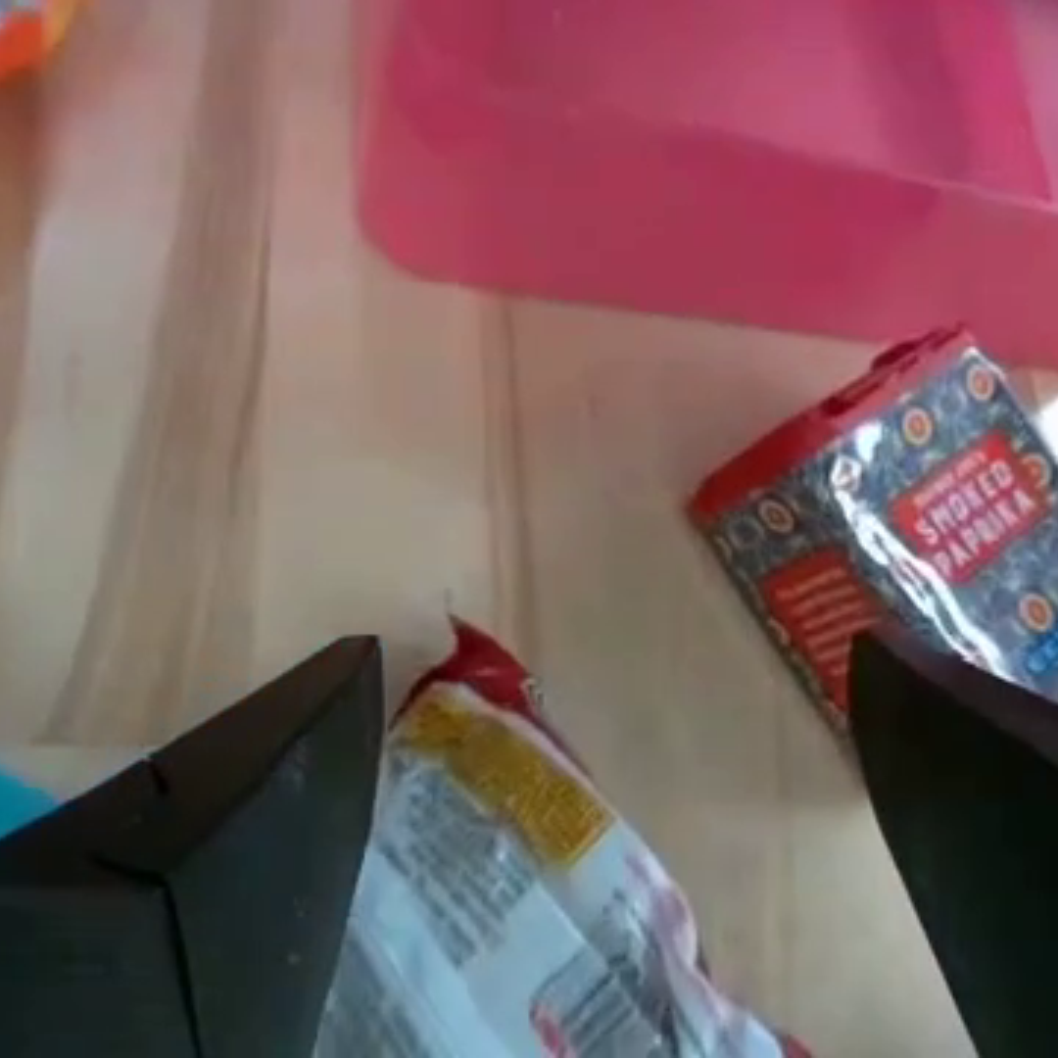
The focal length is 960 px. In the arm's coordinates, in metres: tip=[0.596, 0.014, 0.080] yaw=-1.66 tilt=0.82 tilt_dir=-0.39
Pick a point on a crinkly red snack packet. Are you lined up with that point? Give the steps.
Crinkly red snack packet: at (524, 956)
Where the gripper would land if lowered straight down: (519, 759)
Gap right in the image ≈ 0.000 m
Gap up in the image ≈ -0.028 m
Image right, in the arm's axes = (cos(yaw), sin(yaw)) = (cos(-1.66), sin(-1.66)) = (-0.089, -0.996)
Image up, in the arm's axes = (-sin(yaw), cos(yaw)) = (0.996, -0.089)
Move = gap right * image right + gap up * image up = 0.000 * (-0.089, -0.996) + (-0.028) * (0.996, -0.089) = (-0.028, 0.002) m
Goal = tip + move = (0.596, 0.014) + (-0.028, 0.002) = (0.568, 0.016) m
Length of the move = sqrt((-0.028)^2 + 0.002^2) = 0.028 m
Lined up (within 0.02 m)? 0.028 >= 0.02, so no
